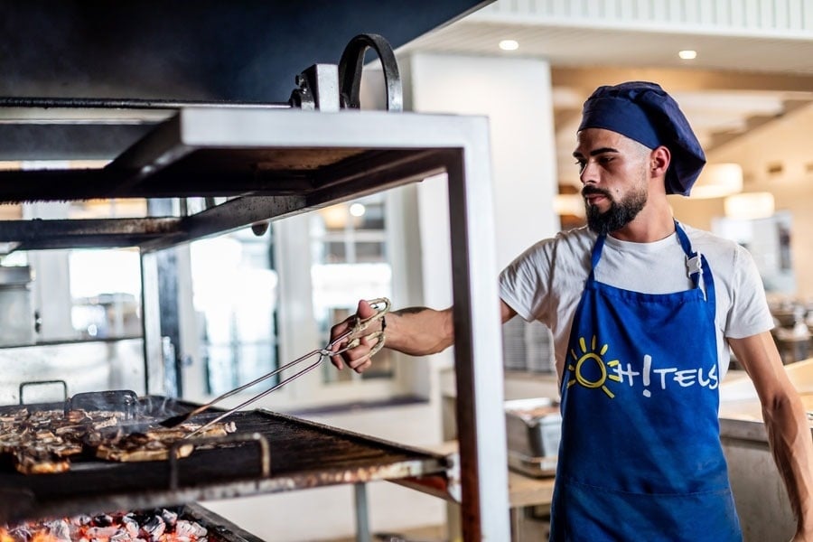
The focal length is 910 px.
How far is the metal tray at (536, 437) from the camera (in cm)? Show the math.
Edges: (533, 398), (533, 477)
Actual size ≈ 28.2 cm
Apparent size = 477 - 398 = 79 px
Depth = focal length * actual size / apparent size = 910 * 28.2 / 79 = 324.8 cm
